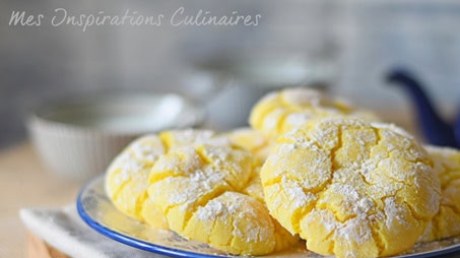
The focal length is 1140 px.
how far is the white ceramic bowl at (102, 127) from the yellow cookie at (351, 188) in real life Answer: 12.8 inches
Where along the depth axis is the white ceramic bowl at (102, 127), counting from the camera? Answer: 31.1 inches
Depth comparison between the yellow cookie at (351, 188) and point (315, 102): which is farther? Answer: point (315, 102)
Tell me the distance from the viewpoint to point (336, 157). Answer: 20.6 inches
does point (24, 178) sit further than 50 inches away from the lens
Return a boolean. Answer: false
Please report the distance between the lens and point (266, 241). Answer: 20.2 inches
